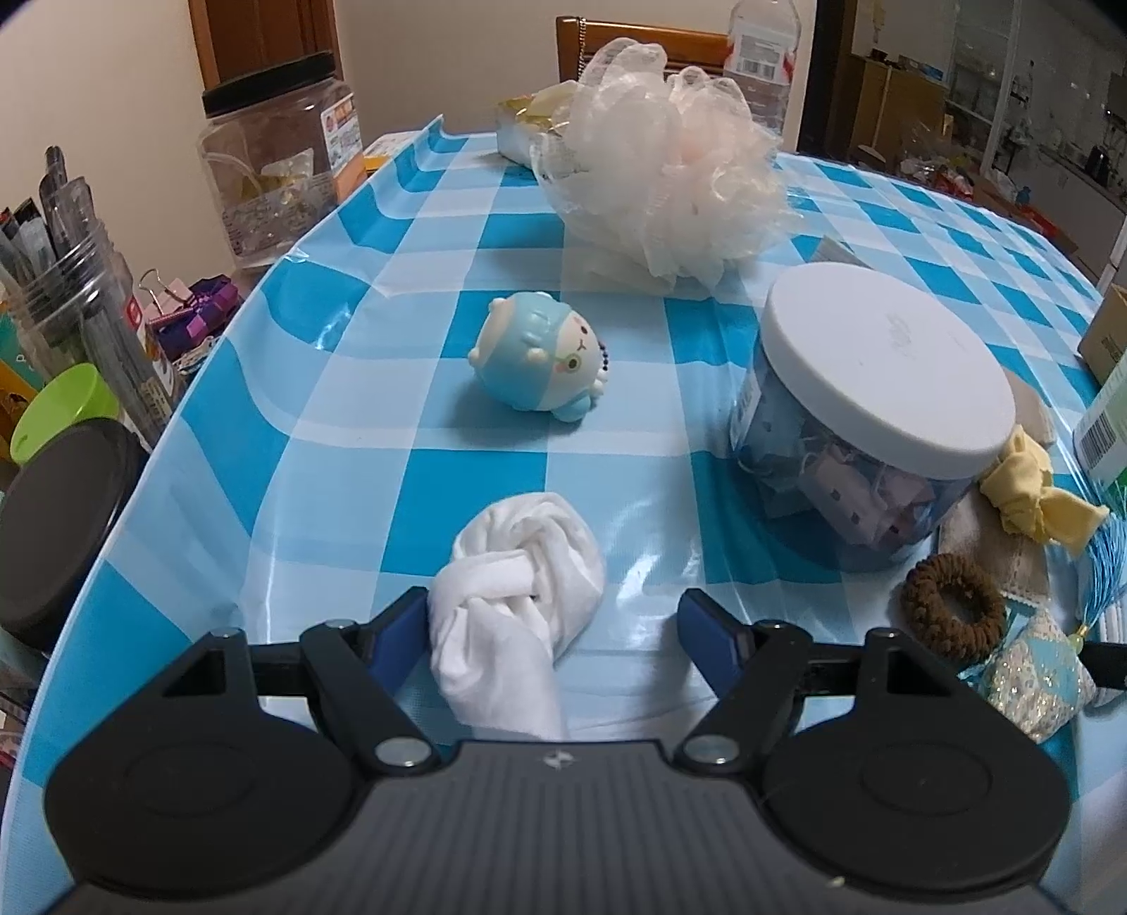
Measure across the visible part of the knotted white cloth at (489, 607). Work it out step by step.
Real size: about 4.2 cm
Endpoints: (430, 593), (581, 630)
Size in the image = sqrt((581 - 430)^2 + (630 - 593)^2) = 155 px
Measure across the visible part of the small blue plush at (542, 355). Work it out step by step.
Real size: about 4.5 cm
Endpoints: (520, 409), (565, 303)
Size in the image = sqrt((565 - 520)^2 + (409 - 303)^2) = 115 px
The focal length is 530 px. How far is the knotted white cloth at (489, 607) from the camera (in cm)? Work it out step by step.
Depth = focal length * real size / size in the image = 530 * 4.2 / 155 = 14.4 cm
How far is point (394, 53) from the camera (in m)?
1.420
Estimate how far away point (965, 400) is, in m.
0.126
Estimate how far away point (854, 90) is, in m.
2.429
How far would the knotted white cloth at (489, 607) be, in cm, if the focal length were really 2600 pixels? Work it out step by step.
Depth = focal length * real size / size in the image = 2600 * 4.2 / 155 = 70.5 cm
